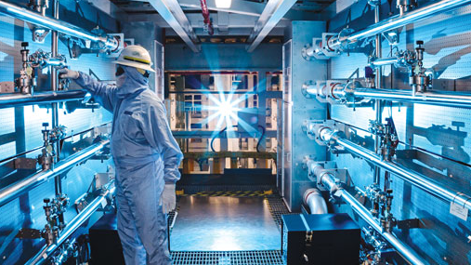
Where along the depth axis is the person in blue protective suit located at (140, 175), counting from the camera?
The depth is 10 feet.
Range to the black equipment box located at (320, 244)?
11 feet.
